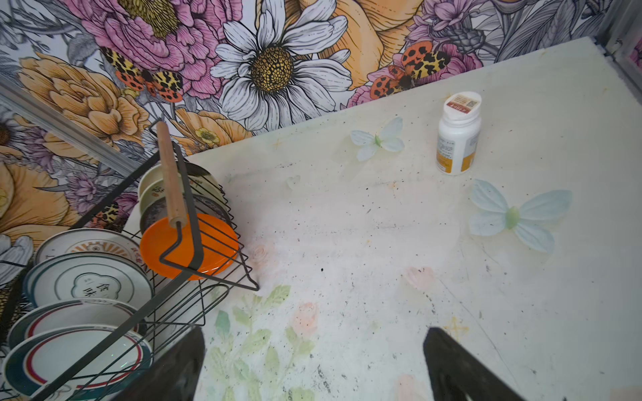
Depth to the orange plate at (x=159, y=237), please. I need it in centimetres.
It's about 36.0cm away.
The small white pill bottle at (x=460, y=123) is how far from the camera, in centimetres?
Somewhere near 27.3cm.
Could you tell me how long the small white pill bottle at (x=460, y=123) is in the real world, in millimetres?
About 107mm, I think.
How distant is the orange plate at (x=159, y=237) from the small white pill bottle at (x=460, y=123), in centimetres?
approx 45.7cm
